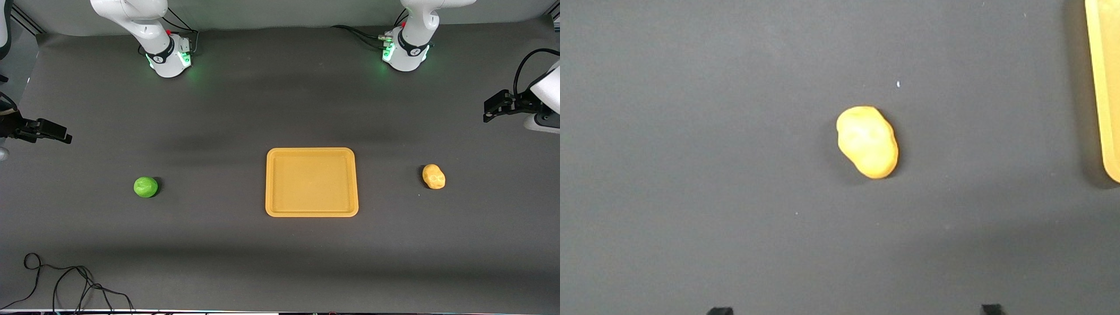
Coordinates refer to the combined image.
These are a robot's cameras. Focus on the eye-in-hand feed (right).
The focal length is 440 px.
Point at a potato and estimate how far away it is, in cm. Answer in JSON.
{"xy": [869, 142], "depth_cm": 51.8}
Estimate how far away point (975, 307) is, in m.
0.621
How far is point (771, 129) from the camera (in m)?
0.578
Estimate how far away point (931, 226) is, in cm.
60.0
